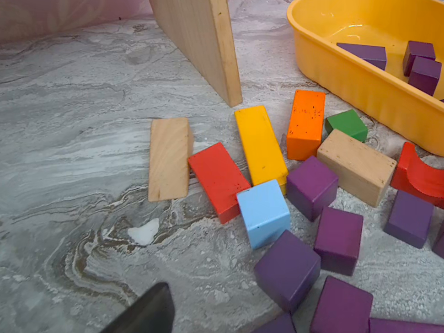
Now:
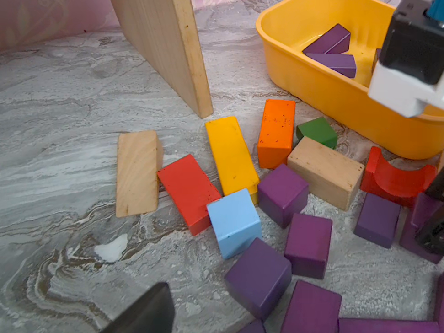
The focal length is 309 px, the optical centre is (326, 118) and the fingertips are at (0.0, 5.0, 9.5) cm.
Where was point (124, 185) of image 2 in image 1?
[156, 170]
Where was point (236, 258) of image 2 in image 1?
[265, 249]
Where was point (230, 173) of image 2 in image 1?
[259, 162]
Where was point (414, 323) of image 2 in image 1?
out of view
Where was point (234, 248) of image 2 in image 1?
[263, 239]
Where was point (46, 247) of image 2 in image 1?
[83, 227]
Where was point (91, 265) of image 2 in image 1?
[124, 247]
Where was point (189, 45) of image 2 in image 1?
[221, 32]
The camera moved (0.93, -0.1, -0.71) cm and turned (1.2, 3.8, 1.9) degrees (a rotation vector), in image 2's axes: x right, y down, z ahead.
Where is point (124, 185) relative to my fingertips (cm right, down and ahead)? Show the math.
In image 1: (156, 170)
Lens distortion: small
With the camera's turn undone = (156, 170) rotated by (-1.2, -3.8, -1.9) degrees = (130, 185)
Disparity in x = 130 - 124 = 6 px, too small to triangulate
Estimated depth ~ 24.7 cm
Right of the camera ~ -16.2 cm
Down from the camera ~ 5.0 cm
From the fingertips = (right, down, depth) - fingertips = (-16.2, 5.0, 24.7) - (0.0, 5.0, 9.5) = (-16.2, 0.0, 15.2) cm
Between the fingers? no
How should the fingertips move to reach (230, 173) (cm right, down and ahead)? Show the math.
In image 1: (259, 162)
Lens distortion: small
With the camera's turn undone = (259, 162) rotated by (-1.2, -3.8, -1.9) degrees = (239, 172)
Disparity in x = 239 - 230 = 9 px, too small to triangulate
Estimated depth ~ 25.9 cm
Right of the camera ~ -8.0 cm
Down from the camera ~ 4.3 cm
From the fingertips = (right, down, depth) - fingertips = (-8.0, 4.3, 25.9) - (0.0, 5.0, 9.5) = (-8.0, -0.7, 16.4) cm
Between the fingers? no
